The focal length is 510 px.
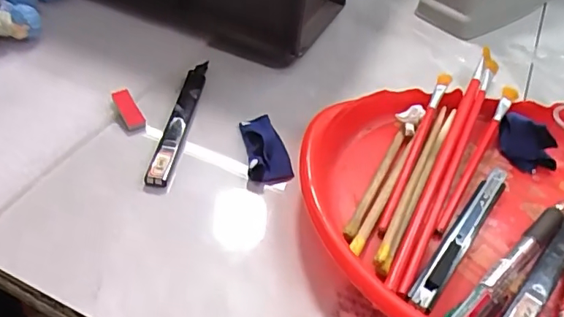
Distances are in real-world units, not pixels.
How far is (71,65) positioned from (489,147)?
0.339 meters

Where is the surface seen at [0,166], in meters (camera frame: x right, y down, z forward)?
(-0.184, 0.005, 0.335)

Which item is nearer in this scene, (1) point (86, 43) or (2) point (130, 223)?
(2) point (130, 223)

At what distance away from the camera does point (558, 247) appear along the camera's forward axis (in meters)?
0.315

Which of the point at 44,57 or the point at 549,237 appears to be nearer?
the point at 549,237

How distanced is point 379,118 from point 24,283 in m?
0.265

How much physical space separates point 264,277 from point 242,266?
0.049 feet

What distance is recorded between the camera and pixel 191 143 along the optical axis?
0.371m

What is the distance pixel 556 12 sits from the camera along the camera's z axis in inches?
22.81

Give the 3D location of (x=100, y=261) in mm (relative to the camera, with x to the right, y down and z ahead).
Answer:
(-104, 59, 295)

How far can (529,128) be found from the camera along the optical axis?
36.7 centimetres

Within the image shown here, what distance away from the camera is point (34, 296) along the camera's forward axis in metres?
0.282

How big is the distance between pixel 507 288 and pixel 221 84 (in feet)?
0.891

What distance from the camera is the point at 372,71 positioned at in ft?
1.547

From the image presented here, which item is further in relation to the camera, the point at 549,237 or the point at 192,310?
the point at 549,237

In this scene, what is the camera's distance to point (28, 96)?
0.394 meters

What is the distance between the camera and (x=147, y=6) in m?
0.480

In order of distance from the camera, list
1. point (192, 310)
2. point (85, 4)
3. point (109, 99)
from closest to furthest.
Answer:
point (192, 310) < point (109, 99) < point (85, 4)

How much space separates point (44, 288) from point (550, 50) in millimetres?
497

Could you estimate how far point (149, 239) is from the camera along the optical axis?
311 millimetres

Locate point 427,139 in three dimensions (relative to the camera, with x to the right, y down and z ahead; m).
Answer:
(0.107, -0.014, 0.378)

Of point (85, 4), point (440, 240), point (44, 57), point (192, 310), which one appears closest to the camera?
point (192, 310)

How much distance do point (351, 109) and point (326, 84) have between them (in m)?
0.076
